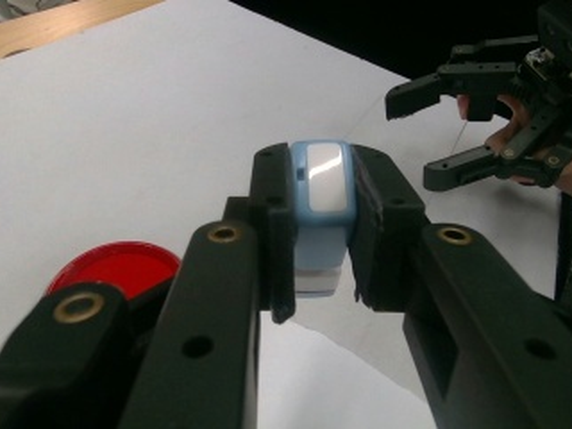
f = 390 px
How far apart are the dish at pixel [117, 269] and the spot at [526, 163] in real space, point to point in millimeters?
=> Approximately 244 mm.
Guess how far the dish at pixel [117, 269] is from the lens. I need it in millimeters.
=> It's 221 mm away.
Would you say the spot at [526, 163] is behind the spot at [326, 279], depth-wise, from the camera's view? Answer yes or no.
=> yes
What is the distance between the camera and the spot at [442, 388] in millimeters?
=> Looks like 70 mm.
